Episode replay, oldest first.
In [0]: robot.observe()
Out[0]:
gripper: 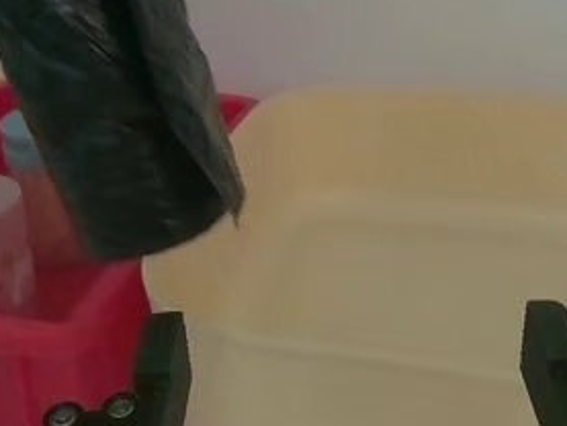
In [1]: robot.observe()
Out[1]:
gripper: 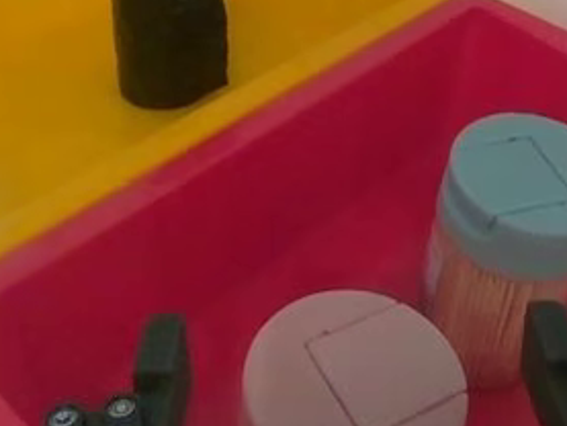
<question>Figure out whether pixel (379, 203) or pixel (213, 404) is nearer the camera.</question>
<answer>pixel (213, 404)</answer>
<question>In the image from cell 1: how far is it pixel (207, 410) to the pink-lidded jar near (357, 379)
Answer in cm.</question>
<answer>about 9.8 centimetres</answer>
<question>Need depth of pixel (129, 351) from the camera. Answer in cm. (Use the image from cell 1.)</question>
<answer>about 26.7 centimetres</answer>
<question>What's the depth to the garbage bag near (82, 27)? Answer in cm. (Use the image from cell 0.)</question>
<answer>about 16.7 centimetres</answer>
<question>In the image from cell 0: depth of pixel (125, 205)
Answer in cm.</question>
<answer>about 18.1 centimetres</answer>
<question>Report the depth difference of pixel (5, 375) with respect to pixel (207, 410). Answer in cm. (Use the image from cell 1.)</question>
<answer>about -3.5 centimetres</answer>
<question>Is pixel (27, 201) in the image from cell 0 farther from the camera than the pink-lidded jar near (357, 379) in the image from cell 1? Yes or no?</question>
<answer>yes</answer>
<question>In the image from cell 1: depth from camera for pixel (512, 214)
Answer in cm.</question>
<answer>about 21.6 centimetres</answer>
